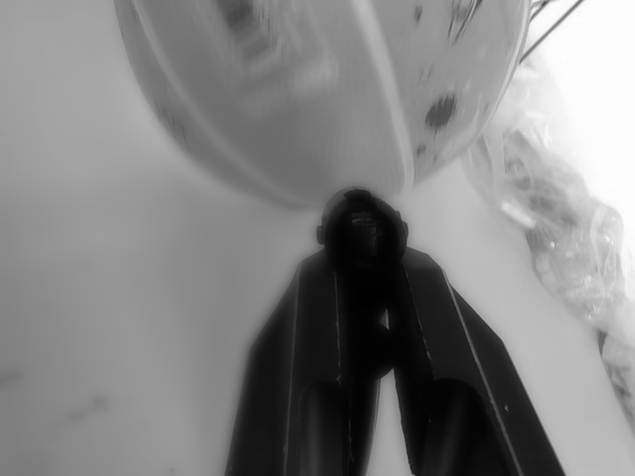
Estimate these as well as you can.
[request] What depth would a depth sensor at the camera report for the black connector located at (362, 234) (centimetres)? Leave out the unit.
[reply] 8.4
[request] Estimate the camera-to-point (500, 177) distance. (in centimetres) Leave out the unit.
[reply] 43.3
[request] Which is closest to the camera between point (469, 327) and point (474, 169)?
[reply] point (469, 327)
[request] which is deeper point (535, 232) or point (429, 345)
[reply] point (535, 232)
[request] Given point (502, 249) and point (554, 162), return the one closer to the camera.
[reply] point (502, 249)
